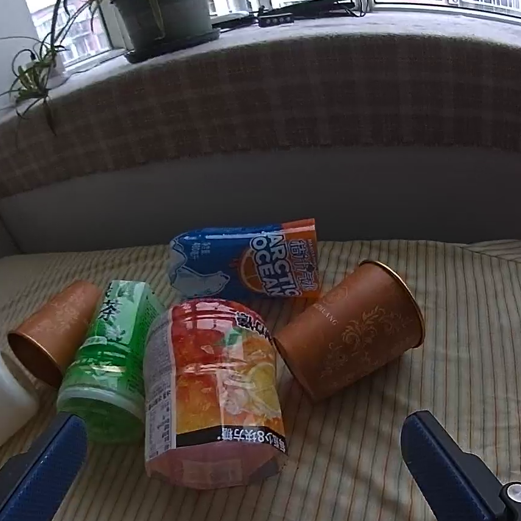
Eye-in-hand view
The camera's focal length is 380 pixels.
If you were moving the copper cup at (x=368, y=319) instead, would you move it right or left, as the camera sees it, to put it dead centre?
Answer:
left
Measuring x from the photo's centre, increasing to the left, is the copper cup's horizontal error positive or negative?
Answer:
negative
